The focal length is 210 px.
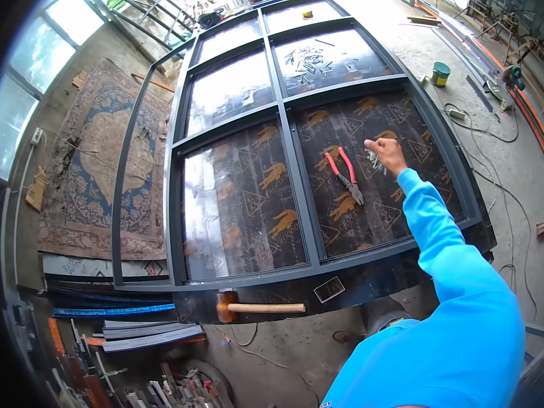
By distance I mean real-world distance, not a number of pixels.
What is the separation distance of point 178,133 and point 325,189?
741 mm

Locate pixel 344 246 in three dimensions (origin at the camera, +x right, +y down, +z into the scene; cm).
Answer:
(20.6, 12.3, 56.3)

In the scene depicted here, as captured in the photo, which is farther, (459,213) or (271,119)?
(271,119)

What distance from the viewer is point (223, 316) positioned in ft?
1.947

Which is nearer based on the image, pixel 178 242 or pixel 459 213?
pixel 459 213

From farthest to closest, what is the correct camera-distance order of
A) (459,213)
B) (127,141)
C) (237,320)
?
1. (127,141)
2. (237,320)
3. (459,213)

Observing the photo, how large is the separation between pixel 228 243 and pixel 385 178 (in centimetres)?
55.5

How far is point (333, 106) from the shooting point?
2.271 feet

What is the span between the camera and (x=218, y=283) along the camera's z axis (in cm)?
66.4

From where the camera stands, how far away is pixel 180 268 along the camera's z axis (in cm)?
71.4

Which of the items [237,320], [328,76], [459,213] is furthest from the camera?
[328,76]

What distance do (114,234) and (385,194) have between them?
4.232ft

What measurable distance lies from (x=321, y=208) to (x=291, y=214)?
0.095 metres

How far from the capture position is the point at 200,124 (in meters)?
2.078

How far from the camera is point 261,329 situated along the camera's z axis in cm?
130.6

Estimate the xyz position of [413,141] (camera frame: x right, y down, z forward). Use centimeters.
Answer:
(46.0, -21.1, 55.1)

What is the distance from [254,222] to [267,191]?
108 millimetres

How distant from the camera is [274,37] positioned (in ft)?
2.912

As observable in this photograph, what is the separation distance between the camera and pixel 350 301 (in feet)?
1.708

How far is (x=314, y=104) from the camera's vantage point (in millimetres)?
709

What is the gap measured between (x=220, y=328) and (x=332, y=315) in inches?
34.49

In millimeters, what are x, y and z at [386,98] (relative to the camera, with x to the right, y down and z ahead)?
(415, -400, 621)
